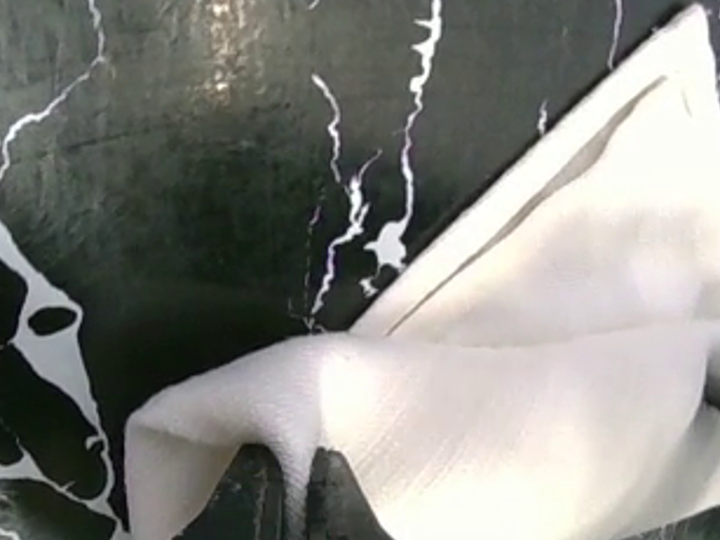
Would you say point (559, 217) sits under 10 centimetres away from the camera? nope
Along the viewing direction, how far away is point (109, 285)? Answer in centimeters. roughly 13.7 centimetres
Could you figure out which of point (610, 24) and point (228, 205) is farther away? point (610, 24)
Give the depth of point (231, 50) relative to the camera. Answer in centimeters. roughly 13.7 centimetres
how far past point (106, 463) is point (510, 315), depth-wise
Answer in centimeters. roughly 5.1 centimetres
